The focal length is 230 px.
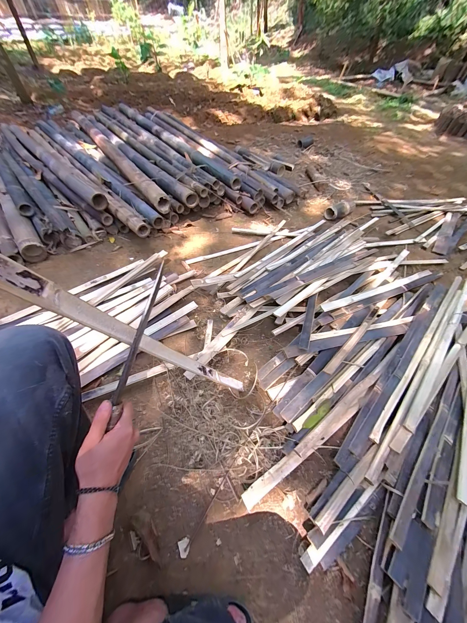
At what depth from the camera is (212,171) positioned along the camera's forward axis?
5.005ft

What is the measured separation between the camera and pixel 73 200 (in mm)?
1336

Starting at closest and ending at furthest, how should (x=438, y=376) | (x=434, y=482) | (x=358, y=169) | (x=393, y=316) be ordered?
1. (x=434, y=482)
2. (x=438, y=376)
3. (x=393, y=316)
4. (x=358, y=169)

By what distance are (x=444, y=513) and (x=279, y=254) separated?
1.021m

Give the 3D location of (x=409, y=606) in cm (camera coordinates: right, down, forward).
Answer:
(32.5, 54.4, 41.8)

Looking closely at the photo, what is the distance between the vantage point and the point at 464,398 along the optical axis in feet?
2.251

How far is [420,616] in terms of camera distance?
41.4 cm

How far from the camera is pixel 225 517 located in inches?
21.33

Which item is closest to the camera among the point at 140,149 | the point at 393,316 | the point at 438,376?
the point at 438,376

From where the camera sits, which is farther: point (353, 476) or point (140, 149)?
point (140, 149)

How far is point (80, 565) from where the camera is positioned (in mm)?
270

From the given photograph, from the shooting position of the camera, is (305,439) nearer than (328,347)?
Yes

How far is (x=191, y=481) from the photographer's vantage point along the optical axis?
585 mm

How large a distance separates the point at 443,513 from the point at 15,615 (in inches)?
30.21

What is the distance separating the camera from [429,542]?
472 millimetres

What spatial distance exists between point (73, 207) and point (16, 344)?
132.4cm

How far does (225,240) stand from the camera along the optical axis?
4.370ft

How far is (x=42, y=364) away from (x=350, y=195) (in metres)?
2.264

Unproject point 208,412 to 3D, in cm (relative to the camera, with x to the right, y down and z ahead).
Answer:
(-7.1, 29.3, 65.5)

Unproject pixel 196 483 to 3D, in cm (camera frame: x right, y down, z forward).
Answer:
(-9.5, 44.2, 58.3)

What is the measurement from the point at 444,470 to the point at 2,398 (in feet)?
2.989

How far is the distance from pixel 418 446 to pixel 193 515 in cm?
60.1

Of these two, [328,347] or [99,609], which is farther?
[328,347]
